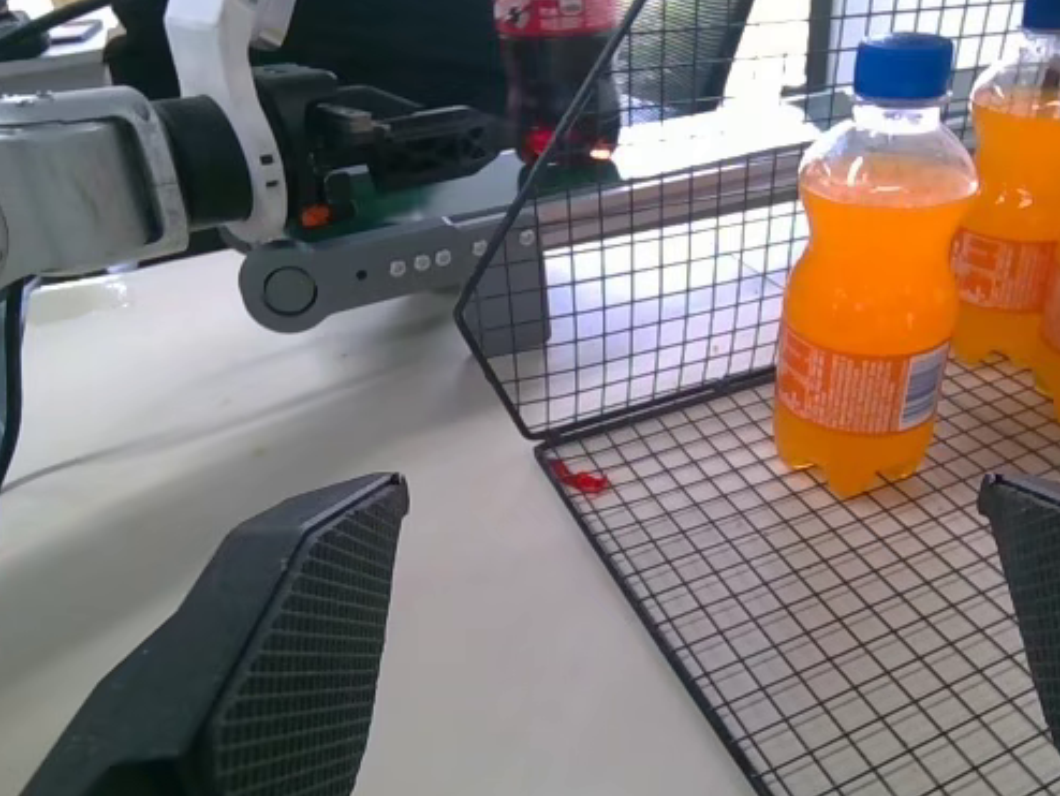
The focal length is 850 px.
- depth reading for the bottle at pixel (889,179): 26.6 centimeters.
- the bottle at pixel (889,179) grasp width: 5.0 centimeters.
